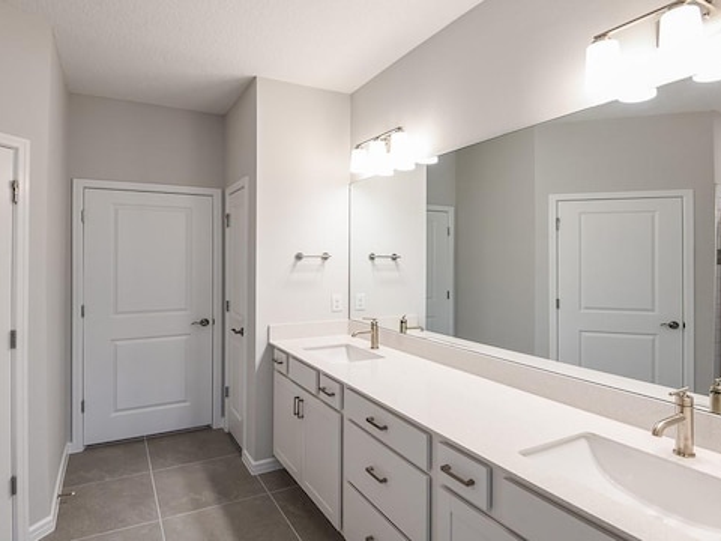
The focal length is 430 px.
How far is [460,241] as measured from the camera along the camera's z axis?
2210 mm

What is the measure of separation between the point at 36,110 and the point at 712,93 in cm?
271

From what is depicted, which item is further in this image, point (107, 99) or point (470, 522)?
point (107, 99)

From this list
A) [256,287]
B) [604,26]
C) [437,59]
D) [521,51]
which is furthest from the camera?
[256,287]

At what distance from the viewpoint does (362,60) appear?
258 centimetres

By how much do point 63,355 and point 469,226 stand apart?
2.76m

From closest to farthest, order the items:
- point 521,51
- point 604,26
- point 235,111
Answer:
1. point 604,26
2. point 521,51
3. point 235,111

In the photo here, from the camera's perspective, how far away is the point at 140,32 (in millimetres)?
2212

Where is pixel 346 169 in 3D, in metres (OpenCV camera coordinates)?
(-0.11, -0.71, 3.04)

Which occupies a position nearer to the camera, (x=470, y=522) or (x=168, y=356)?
(x=470, y=522)

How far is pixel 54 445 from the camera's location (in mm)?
2363

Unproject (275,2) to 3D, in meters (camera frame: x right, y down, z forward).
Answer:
(-0.40, -1.24, 1.99)

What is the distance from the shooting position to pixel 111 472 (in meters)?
2.72

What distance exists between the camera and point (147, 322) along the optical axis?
10.7 feet

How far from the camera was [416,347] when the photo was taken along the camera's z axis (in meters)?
2.45

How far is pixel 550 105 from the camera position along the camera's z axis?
1.76 meters

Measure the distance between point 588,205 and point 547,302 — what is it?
1.37 ft

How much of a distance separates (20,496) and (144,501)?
637mm

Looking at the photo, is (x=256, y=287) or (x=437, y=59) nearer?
(x=437, y=59)

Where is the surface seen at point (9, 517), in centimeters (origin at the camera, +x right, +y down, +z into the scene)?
(-165, 116, 193)

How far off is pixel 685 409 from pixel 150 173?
11.2 ft

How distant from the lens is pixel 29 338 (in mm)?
2014

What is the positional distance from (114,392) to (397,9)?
10.4 feet
